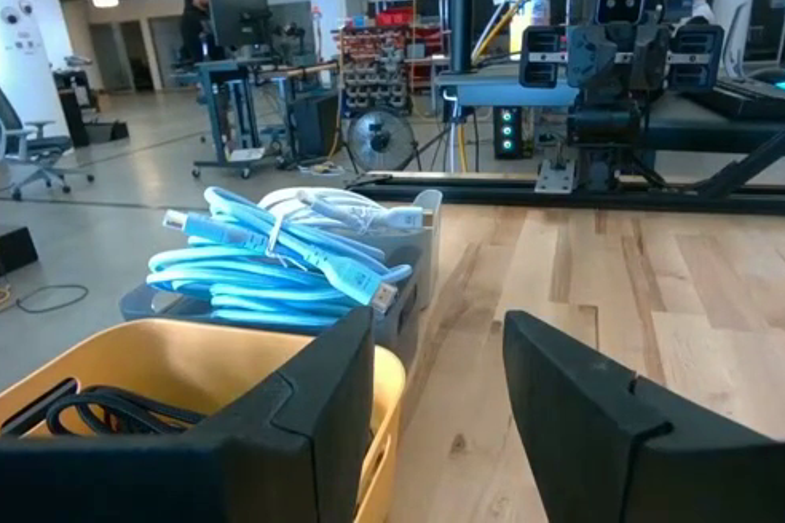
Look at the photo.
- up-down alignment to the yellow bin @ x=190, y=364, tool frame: Down by 13.5 centimeters
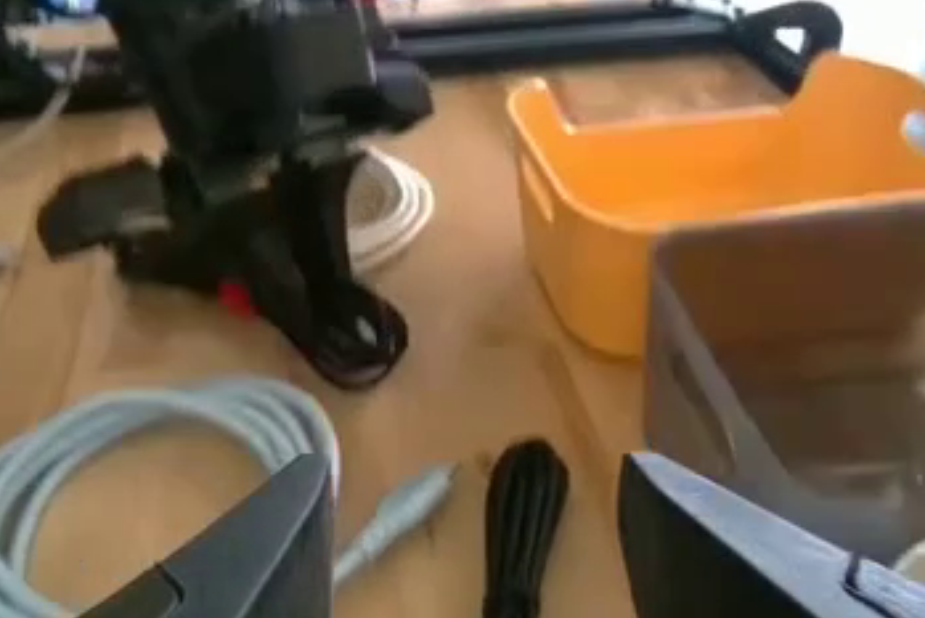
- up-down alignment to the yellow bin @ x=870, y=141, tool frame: Up by 0.5 centimeters
